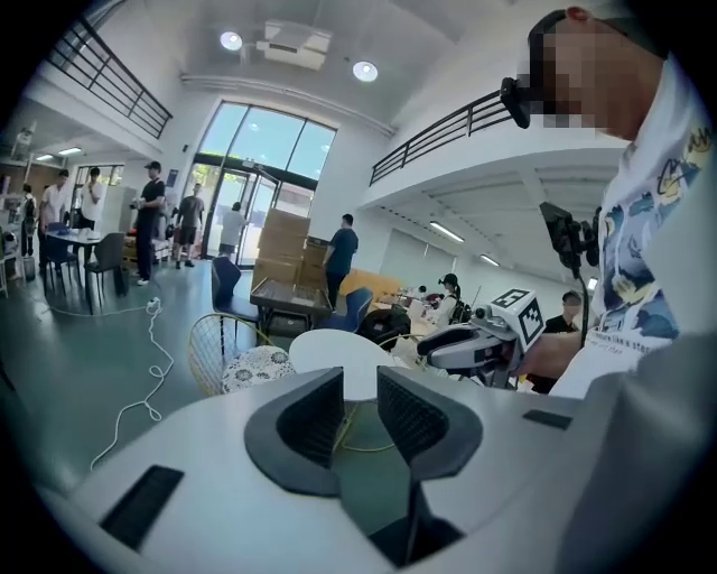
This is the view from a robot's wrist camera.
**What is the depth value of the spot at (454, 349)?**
about 10.2 in

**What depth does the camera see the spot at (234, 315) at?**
about 47.6 in

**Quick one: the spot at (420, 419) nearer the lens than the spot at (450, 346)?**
yes

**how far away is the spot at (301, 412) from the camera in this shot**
about 2.5 in

